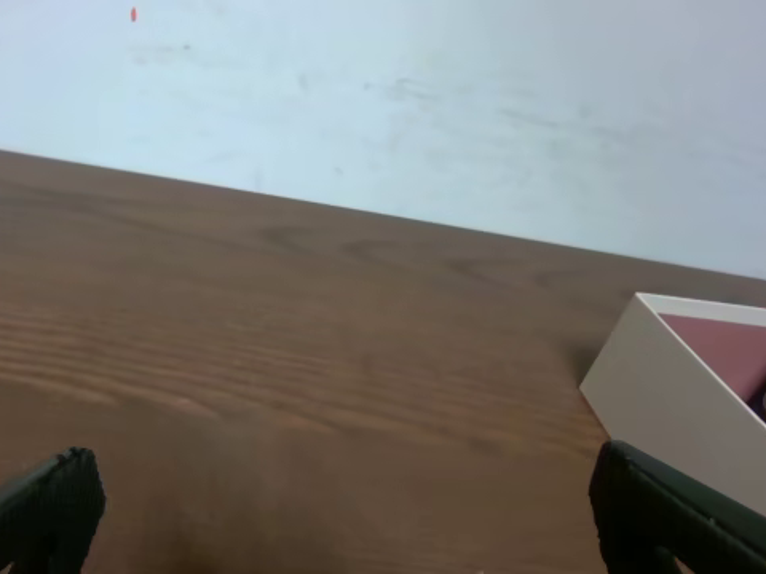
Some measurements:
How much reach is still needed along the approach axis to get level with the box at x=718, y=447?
Approximately 0.140 m.

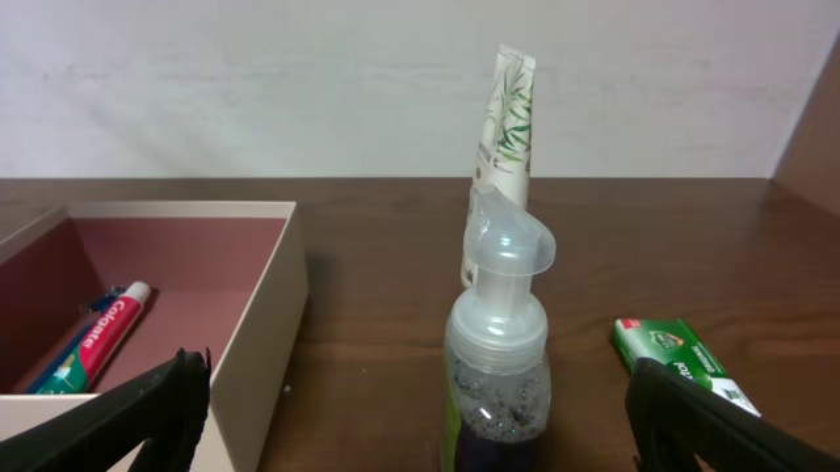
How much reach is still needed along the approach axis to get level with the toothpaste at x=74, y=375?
Approximately 0.145 m.

